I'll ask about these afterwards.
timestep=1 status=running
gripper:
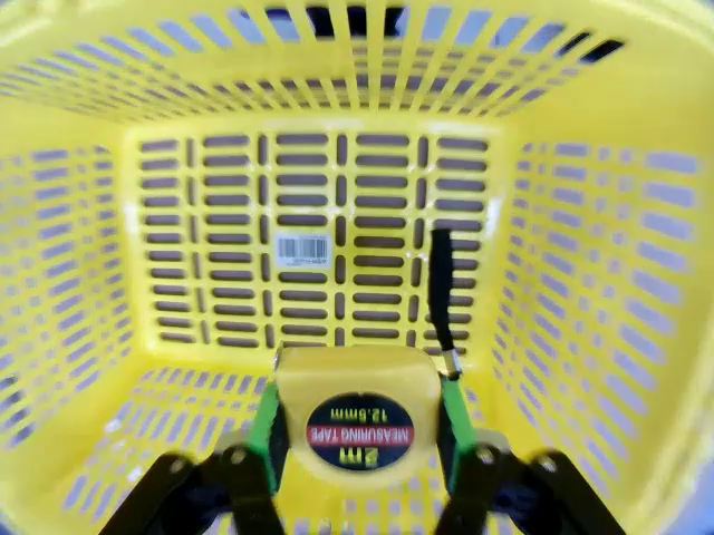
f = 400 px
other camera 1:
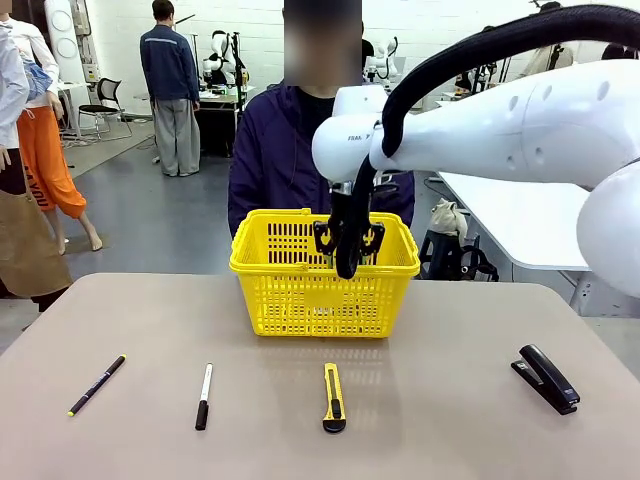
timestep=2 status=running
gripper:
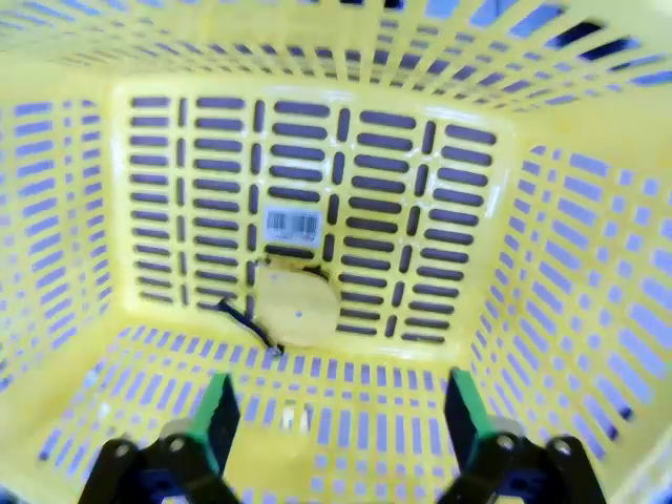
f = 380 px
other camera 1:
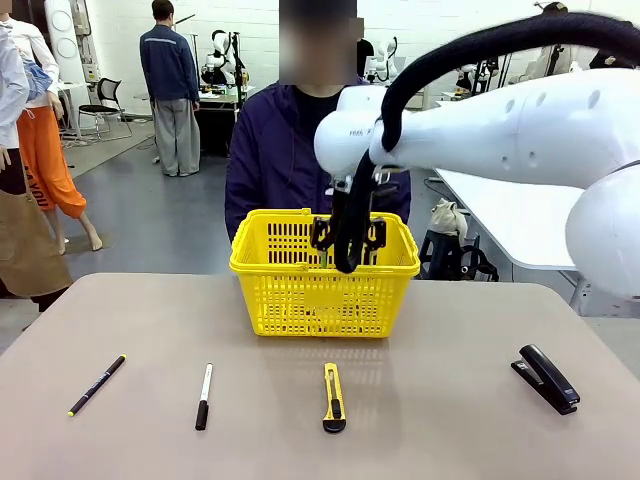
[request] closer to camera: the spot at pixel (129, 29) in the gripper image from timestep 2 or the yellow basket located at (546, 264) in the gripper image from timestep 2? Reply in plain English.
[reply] Looks like the spot at pixel (129, 29) in the gripper image from timestep 2.
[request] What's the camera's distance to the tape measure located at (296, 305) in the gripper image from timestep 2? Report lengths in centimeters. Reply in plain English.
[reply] 25.4 cm from the camera.
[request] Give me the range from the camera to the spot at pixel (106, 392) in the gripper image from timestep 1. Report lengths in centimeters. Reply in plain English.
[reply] Approximately 25.3 cm.
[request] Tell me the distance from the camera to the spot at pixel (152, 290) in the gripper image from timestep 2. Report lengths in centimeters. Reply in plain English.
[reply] Somewhere near 28.4 cm.
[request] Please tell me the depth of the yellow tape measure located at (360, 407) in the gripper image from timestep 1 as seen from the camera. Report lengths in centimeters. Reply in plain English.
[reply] Around 12.3 cm.
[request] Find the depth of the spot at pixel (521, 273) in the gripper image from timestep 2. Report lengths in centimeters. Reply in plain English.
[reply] 20.8 cm or so.
